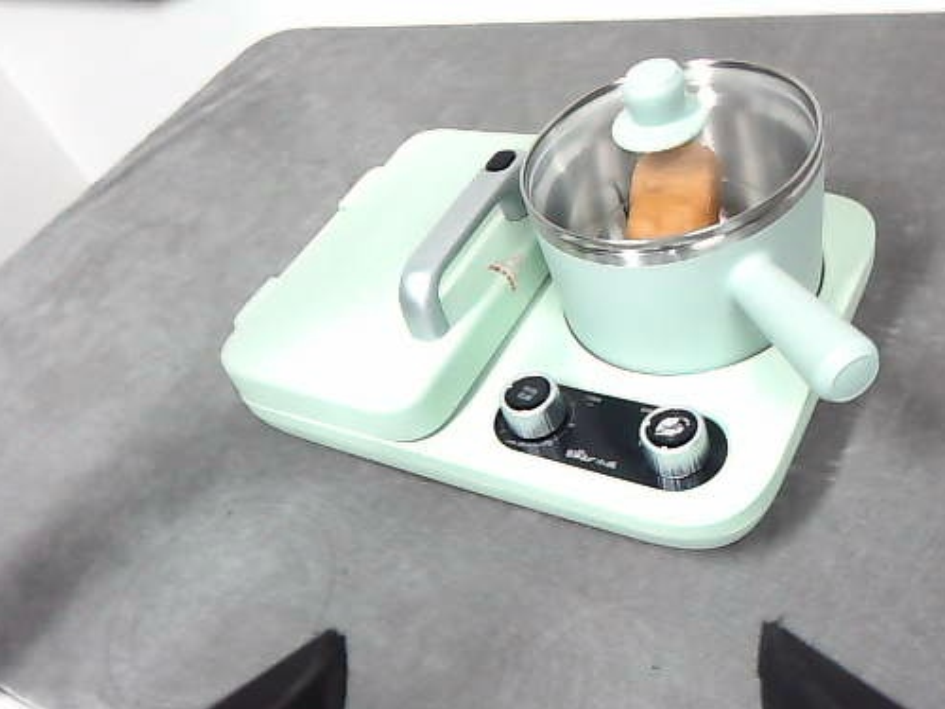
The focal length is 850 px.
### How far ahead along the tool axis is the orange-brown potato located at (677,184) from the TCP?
35cm in the pointing direction.

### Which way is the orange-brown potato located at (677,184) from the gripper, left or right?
The answer is right.

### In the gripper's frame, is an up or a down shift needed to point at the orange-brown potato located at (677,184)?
You'd move up.

